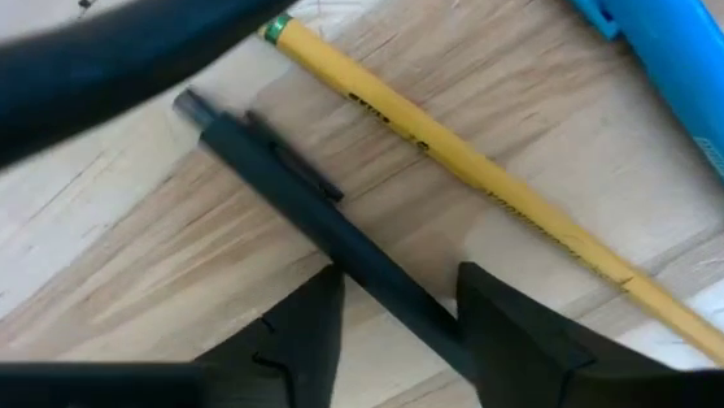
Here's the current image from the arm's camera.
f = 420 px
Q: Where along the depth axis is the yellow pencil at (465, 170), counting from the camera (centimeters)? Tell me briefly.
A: 8.9 cm from the camera.
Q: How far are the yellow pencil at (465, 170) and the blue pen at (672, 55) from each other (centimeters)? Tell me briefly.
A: The distance is about 4.3 cm.
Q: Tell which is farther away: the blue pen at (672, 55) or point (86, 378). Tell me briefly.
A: The blue pen at (672, 55) is farther.
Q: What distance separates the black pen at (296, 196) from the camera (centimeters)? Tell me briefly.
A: Close to 9.1 cm.
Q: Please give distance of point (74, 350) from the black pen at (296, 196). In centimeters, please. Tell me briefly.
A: My estimate is 7.6 cm.
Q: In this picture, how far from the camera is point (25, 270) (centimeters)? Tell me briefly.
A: Maybe 10.4 cm.
